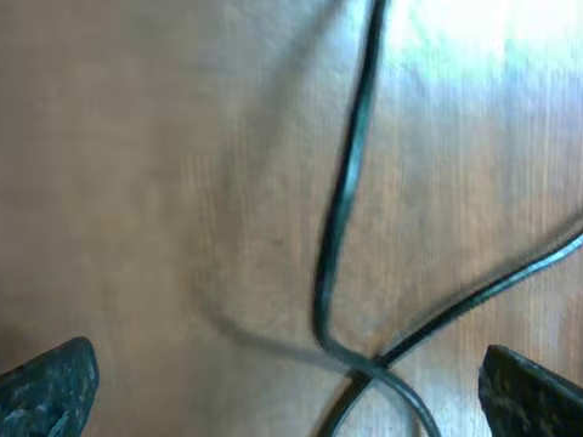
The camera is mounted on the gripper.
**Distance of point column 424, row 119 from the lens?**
15.5 cm.

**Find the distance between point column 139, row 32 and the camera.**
13.0 cm.

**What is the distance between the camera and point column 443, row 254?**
17.0 cm.

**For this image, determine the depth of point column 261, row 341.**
16.3 cm.

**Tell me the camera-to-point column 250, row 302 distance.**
15.8 cm.

